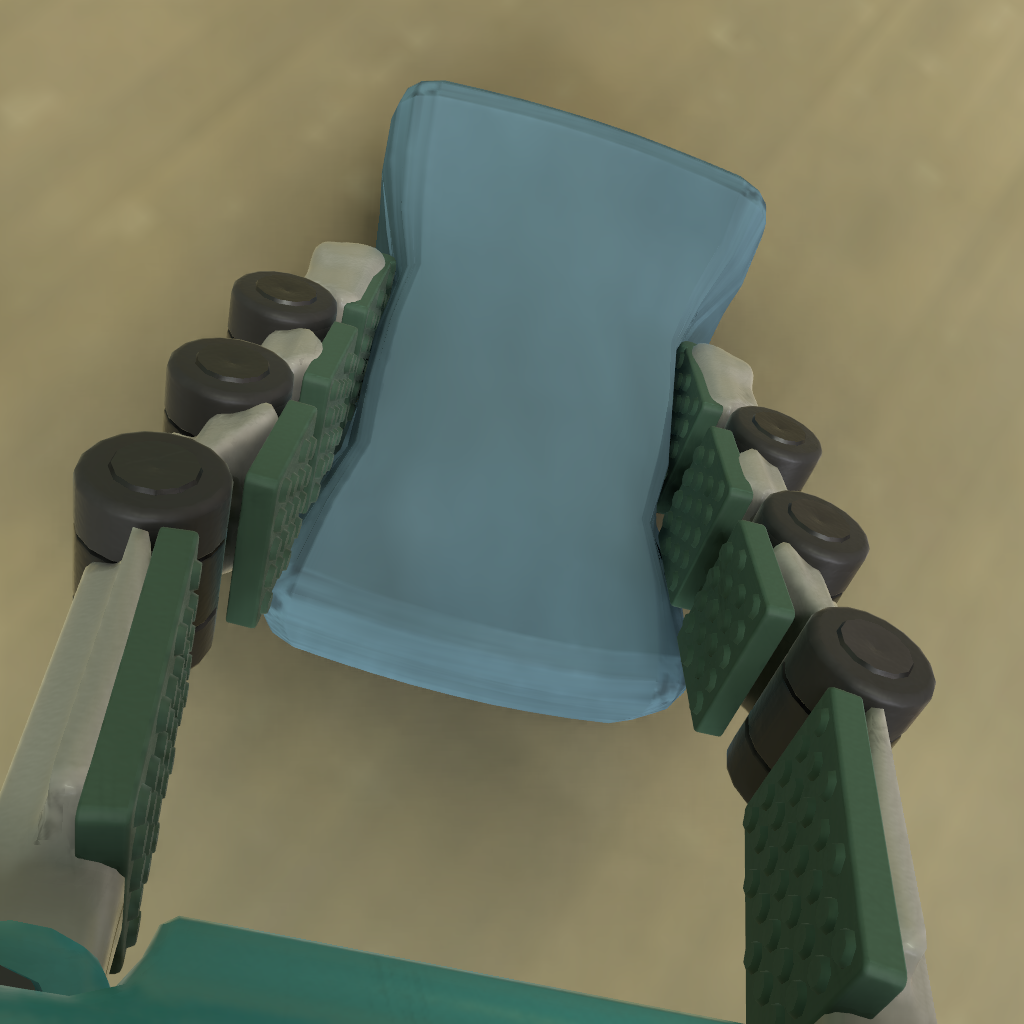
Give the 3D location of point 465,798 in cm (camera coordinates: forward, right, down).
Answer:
(15.7, -0.8, 4.9)

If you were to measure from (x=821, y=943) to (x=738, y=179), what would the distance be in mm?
128

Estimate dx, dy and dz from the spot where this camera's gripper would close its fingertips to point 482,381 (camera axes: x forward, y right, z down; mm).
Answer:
(-8, -6, -2)

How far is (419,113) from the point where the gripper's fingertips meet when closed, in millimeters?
52

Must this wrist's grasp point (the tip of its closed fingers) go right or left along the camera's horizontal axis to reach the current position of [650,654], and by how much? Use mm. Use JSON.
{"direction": "right", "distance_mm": 19}

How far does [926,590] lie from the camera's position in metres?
0.186

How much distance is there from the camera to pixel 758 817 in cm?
10.1

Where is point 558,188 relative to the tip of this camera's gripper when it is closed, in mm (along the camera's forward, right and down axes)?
(4, 6, -36)

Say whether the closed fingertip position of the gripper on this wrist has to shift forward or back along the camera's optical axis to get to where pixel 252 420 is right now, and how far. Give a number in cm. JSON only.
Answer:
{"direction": "back", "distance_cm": 4.5}

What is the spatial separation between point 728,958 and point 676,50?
19.2 centimetres

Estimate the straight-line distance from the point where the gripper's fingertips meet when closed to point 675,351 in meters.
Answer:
0.028

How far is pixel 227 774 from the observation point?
0.151 meters

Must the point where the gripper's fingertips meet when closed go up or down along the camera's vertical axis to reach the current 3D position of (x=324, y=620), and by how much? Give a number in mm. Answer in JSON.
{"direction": "down", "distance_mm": 33}

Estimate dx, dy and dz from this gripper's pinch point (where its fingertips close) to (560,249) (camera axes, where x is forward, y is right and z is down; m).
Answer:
(0.001, 0.007, -0.025)

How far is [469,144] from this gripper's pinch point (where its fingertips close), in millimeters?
45

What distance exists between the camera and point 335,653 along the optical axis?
0.141 m

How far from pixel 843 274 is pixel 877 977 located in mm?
167

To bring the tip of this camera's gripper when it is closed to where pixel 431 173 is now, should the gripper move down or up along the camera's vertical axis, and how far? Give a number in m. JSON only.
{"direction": "up", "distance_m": 0.038}

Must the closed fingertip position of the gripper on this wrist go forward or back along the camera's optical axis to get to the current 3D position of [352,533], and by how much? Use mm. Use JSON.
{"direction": "back", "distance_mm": 18}

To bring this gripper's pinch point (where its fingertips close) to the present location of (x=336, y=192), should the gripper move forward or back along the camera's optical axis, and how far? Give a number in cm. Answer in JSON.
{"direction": "forward", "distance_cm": 3.5}
